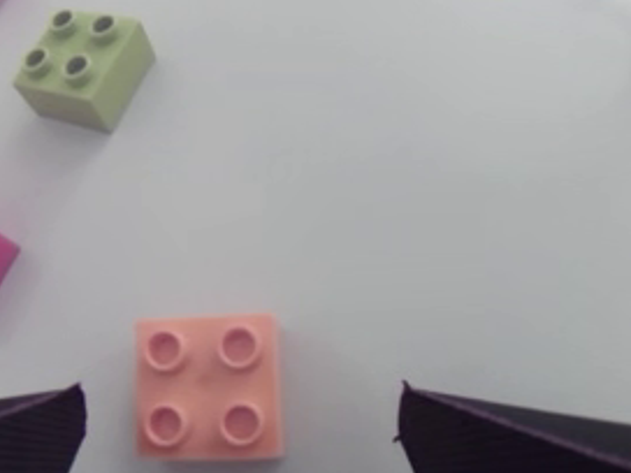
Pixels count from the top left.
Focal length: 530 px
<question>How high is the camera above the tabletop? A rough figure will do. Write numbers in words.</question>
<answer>Thirteen centimetres.</answer>
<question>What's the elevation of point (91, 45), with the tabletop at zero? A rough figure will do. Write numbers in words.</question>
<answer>Two centimetres.</answer>
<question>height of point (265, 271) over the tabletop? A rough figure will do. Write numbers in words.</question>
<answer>Zero centimetres.</answer>
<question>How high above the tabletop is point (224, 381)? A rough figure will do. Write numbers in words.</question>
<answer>Two centimetres.</answer>
